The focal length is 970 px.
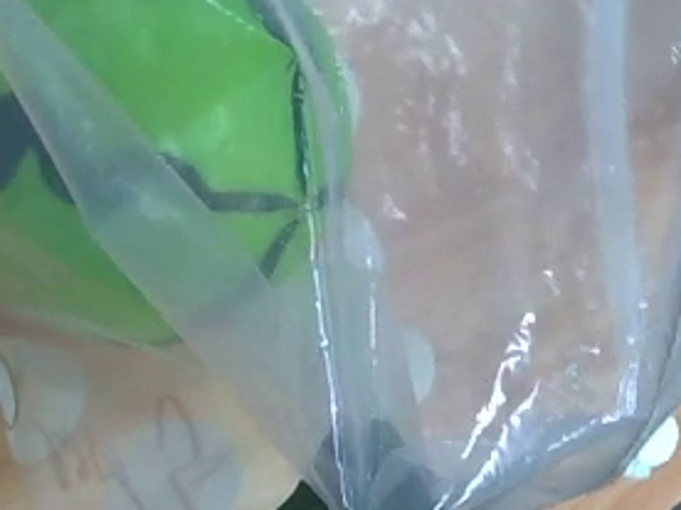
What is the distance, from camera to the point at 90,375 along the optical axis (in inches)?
8.73

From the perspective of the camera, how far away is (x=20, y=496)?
21.7 centimetres

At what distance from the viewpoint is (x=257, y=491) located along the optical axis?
0.236 m

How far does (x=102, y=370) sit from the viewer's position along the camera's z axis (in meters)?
0.222

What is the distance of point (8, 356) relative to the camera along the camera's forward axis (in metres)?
0.217

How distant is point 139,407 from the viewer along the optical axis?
0.740ft
